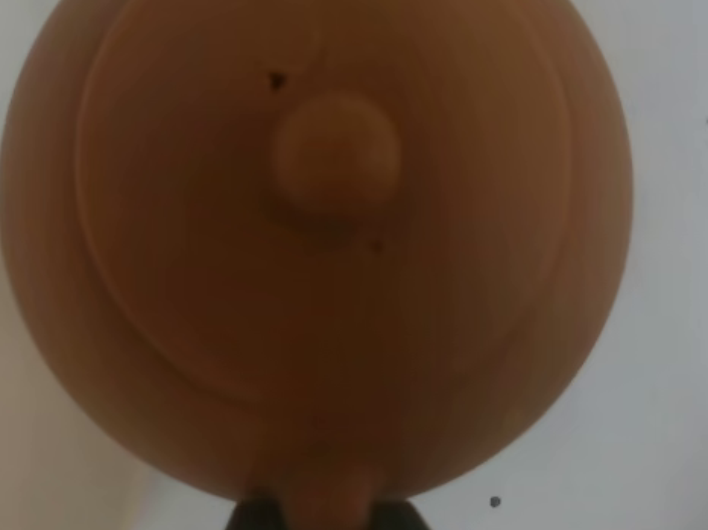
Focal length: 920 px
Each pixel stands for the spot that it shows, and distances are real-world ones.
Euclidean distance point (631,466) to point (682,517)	16 millimeters.
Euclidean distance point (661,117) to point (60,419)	144 millimeters.
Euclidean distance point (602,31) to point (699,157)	33 millimeters.
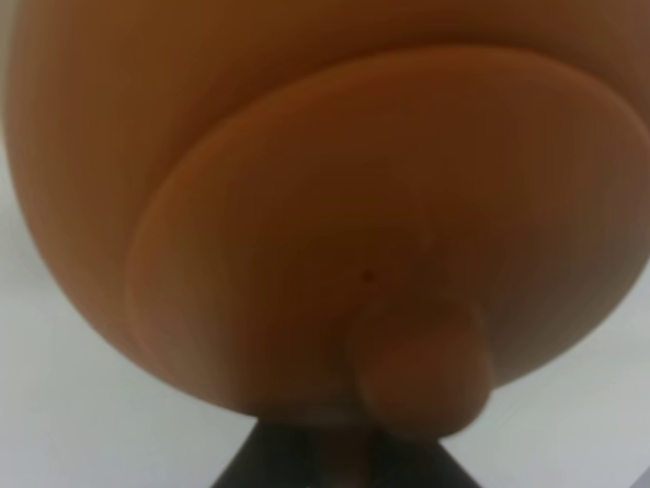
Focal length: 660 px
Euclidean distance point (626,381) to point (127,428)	146 millimeters.
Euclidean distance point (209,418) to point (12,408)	44 millimeters.
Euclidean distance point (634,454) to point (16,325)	210 millimeters.
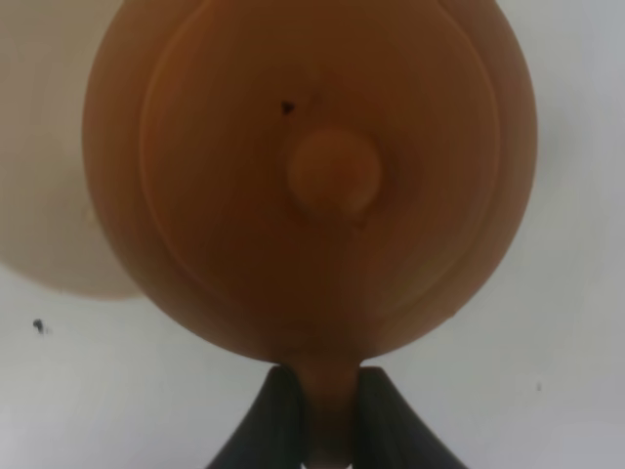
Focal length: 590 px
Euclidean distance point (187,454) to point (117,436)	25 millimeters.
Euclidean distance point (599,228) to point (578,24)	73 millimeters.
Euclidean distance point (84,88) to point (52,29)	18 millimeters.
